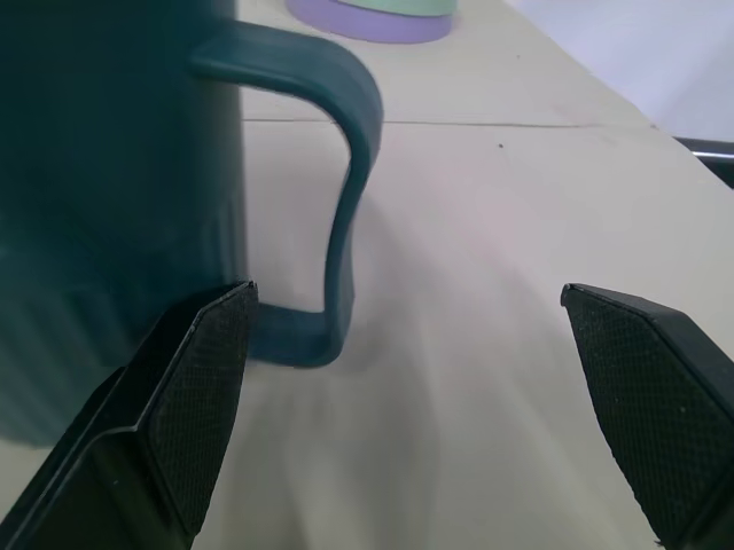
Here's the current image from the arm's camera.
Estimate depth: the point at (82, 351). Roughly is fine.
Somewhere near 8 centimetres.
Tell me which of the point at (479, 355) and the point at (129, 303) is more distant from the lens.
the point at (479, 355)
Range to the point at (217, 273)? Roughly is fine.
9 centimetres or so.
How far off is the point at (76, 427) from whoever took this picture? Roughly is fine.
Somewhere near 6 centimetres.
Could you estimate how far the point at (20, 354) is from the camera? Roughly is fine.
8 centimetres.
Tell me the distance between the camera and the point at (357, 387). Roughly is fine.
I'd say 12 centimetres.
